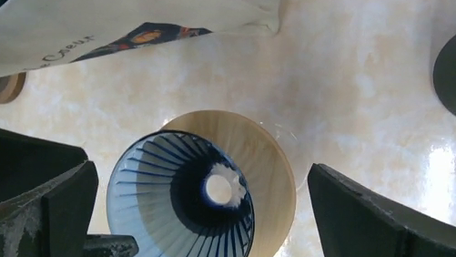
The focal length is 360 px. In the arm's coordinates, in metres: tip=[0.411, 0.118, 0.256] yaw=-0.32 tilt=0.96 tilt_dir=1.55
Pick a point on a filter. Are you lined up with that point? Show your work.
Filter: at (178, 196)
Where the gripper would land if lowered straight down: (259, 157)
Offset right in the image ≈ -0.060 m
Offset up in the image ≈ -0.030 m
Image right, in the arm's axes = (cos(yaw), sin(yaw)) = (cos(-0.32), sin(-0.32)) = (0.949, -0.315)
Image up, in the arm's axes = (-sin(yaw), cos(yaw)) = (0.315, 0.949)
Move = offset right × image right + offset up × image up = -0.060 × (0.949, -0.315) + (-0.030) × (0.315, 0.949) = (-0.066, -0.010) m
Target = tip + move = (0.411, 0.118) + (-0.066, -0.010) = (0.345, 0.108) m
Distance to move = √((-0.066)² + (-0.010)²) = 0.067 m
Lined up (within 0.02 m)? 0.067 ≥ 0.02, so no
